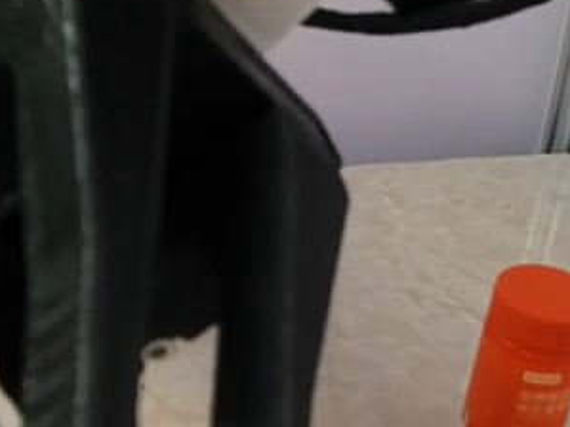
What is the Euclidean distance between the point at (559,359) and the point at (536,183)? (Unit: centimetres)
39.9
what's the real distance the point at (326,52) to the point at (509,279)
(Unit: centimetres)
39.7
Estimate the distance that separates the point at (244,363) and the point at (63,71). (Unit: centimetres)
4.8
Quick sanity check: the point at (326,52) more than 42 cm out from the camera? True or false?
true
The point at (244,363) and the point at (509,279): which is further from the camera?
point at (509,279)
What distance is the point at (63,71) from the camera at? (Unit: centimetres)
10.4
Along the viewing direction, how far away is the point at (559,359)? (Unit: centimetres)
45.1
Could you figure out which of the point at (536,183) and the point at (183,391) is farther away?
point at (536,183)
